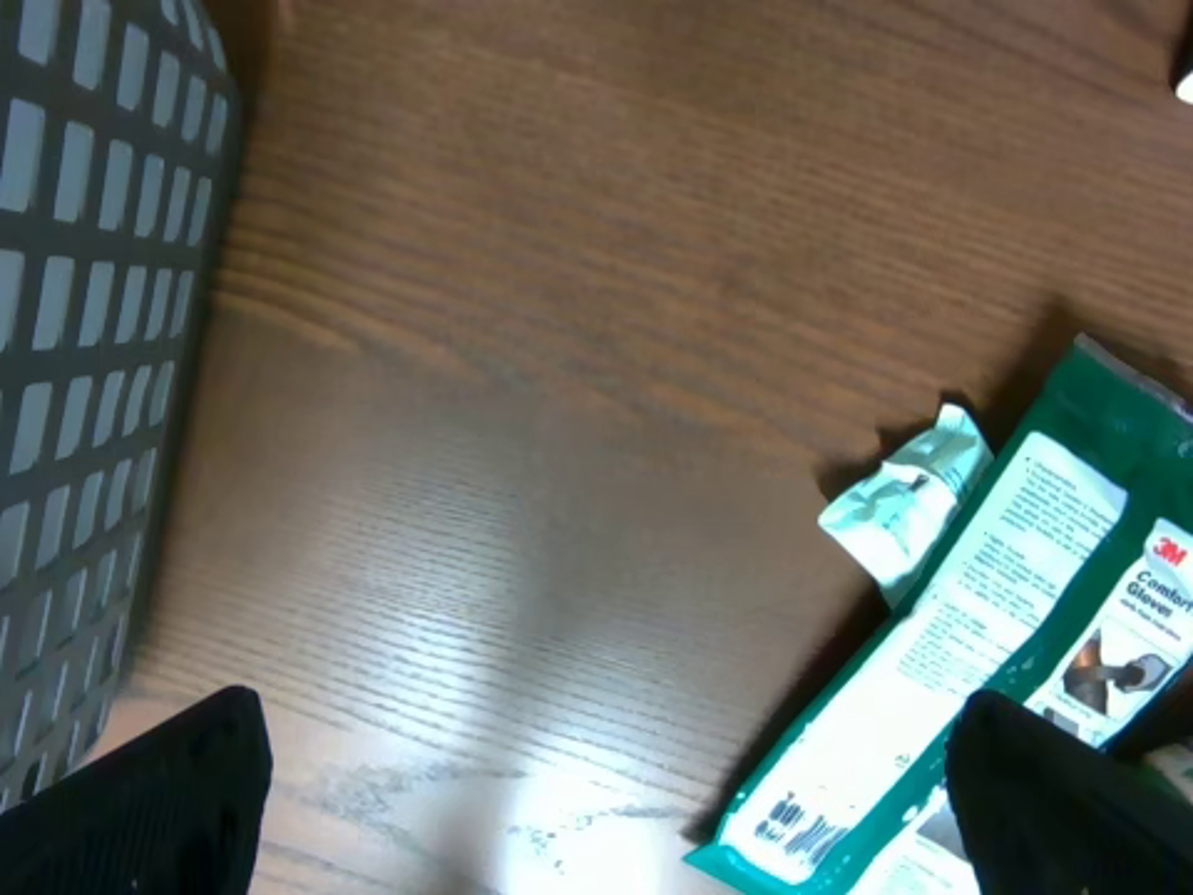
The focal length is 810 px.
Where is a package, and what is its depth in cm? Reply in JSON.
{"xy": [886, 520], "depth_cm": 35.6}
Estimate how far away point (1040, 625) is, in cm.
34.4
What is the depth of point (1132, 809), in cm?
6.6
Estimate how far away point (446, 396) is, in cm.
37.3
